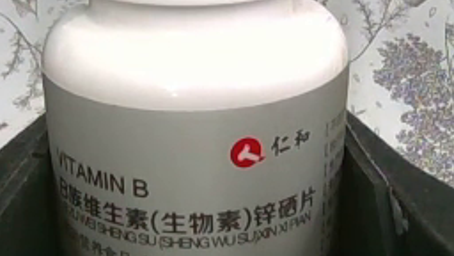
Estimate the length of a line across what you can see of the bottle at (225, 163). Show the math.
Actual size: about 4.4 cm
Endpoints: (54, 163), (339, 163)
Apparent size = 339 - 54 = 285 px
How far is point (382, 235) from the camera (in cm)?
9.6
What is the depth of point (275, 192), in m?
0.100
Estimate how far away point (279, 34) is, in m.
0.099
